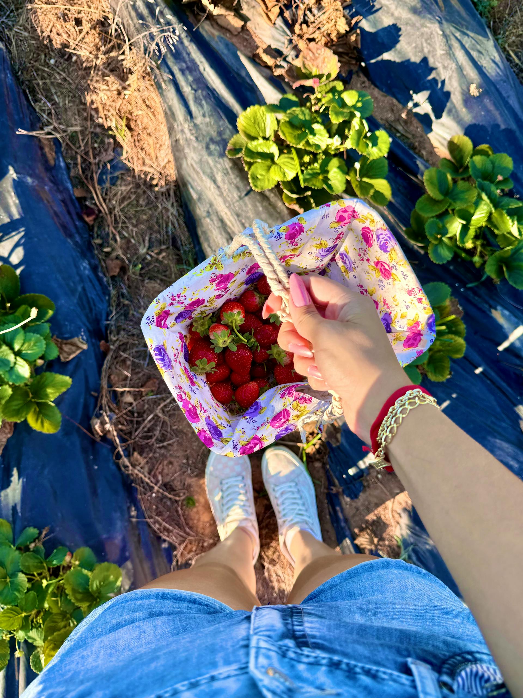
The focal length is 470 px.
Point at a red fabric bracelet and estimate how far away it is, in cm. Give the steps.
Location: (384, 414)
Endpoints: (372, 451), (405, 385)
Size in pixels = √((405 - 372)² + (451 - 385)²) = 74 px
Physical size ≈ 6.8 cm
Depth = focal length · physical size / size in pixels = 470 · 6.8 / 74 = 43.2 cm
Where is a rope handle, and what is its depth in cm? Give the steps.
Location: (279, 289)
Endpoints: (252, 222), (330, 421)
Size in pixels = √((330 - 252)² + (421 - 222)²) = 214 px
Physical size ≈ 22.2 cm
Depth = focal length · physical size / size in pixels = 470 · 22.2 / 214 = 48.8 cm
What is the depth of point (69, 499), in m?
0.713
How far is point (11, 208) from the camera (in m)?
0.730
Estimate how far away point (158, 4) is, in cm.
73.4
